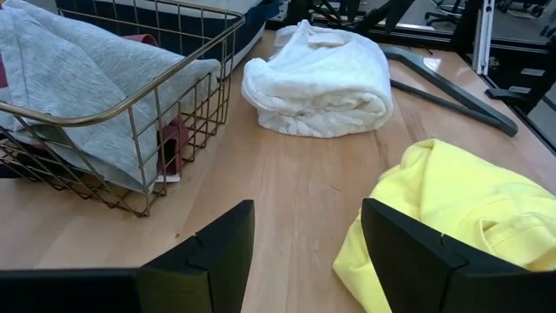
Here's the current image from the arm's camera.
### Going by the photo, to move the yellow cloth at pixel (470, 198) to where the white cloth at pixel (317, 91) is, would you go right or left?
left

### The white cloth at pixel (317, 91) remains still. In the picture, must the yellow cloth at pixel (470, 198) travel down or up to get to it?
up

